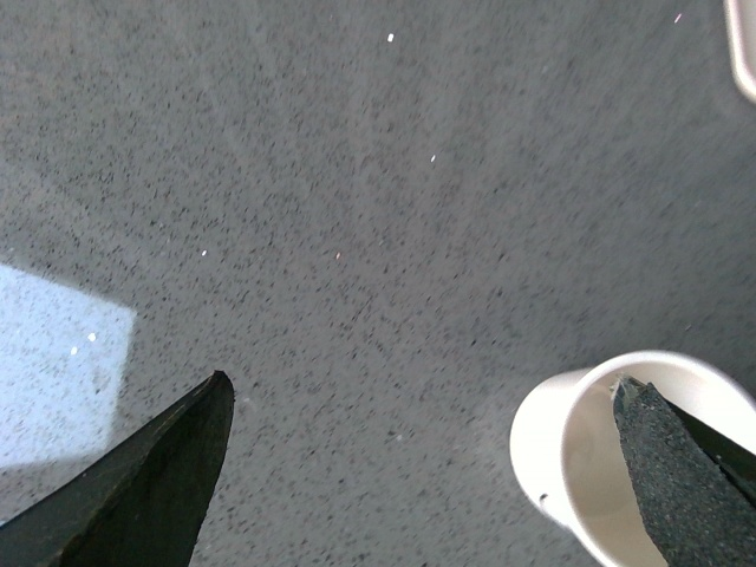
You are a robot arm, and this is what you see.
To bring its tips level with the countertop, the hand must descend 18.3 centimetres.
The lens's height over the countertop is 28.7 centimetres.
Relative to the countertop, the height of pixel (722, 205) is 0.0 centimetres.
